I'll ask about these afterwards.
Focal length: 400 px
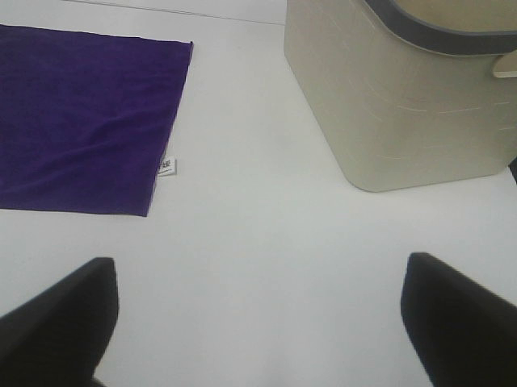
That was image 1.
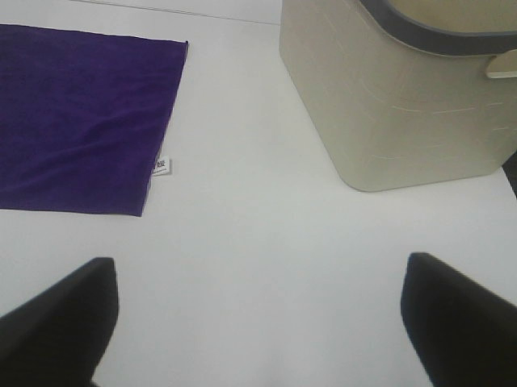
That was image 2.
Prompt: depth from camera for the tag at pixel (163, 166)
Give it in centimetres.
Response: 46 centimetres

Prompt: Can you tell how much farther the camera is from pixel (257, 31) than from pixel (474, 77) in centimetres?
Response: 32 centimetres

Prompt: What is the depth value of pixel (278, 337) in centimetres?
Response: 35 centimetres

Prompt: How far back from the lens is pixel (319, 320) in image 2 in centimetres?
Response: 36 centimetres

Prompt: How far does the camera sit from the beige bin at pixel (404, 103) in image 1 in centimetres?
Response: 35 centimetres

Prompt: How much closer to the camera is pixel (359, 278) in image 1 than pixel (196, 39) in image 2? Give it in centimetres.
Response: 24 centimetres

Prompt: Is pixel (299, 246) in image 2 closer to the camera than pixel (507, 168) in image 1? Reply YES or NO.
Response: YES

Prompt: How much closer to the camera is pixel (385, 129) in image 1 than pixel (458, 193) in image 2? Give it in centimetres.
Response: 9 centimetres

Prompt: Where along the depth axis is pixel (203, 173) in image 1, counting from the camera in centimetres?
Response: 46 centimetres

